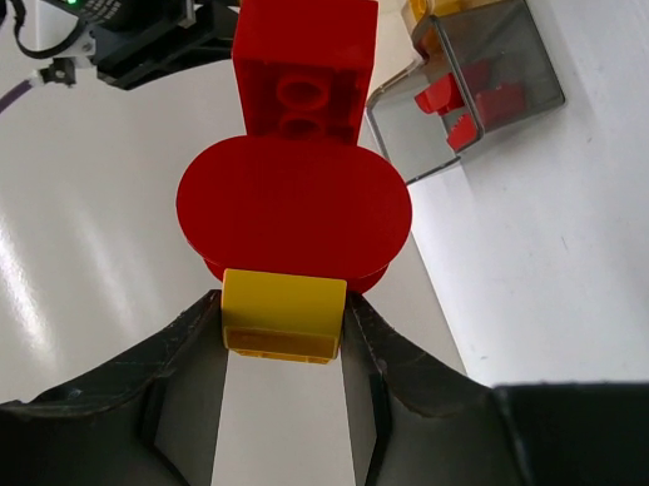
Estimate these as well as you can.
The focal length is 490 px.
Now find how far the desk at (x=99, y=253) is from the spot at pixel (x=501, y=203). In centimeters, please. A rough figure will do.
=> 44 centimeters.
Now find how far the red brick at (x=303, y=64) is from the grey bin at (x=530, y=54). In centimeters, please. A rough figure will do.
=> 24 centimeters.
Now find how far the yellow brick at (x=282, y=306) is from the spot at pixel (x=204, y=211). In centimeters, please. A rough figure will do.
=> 3 centimeters.
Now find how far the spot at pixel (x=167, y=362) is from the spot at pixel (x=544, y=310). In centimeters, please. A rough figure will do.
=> 37 centimeters.
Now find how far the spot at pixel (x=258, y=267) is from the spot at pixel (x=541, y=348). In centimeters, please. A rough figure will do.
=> 37 centimeters.
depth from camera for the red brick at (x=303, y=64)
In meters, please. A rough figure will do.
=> 0.11 meters.
